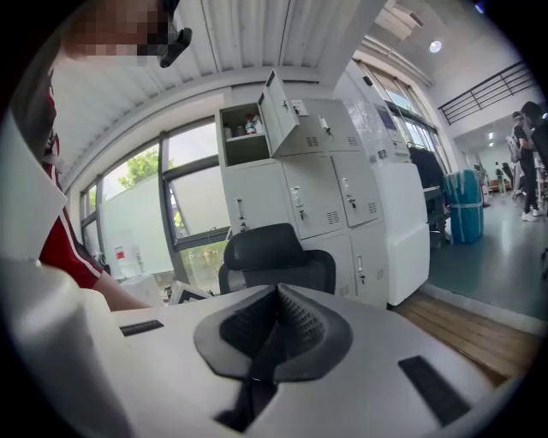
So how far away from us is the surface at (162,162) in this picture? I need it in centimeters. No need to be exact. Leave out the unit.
123
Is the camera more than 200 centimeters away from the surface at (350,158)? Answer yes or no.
no
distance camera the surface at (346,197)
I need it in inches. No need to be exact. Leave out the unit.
27
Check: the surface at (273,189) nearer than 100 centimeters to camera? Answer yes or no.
yes
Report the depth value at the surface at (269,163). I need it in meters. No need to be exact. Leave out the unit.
0.66
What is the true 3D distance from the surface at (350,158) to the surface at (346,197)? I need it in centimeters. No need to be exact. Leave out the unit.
26
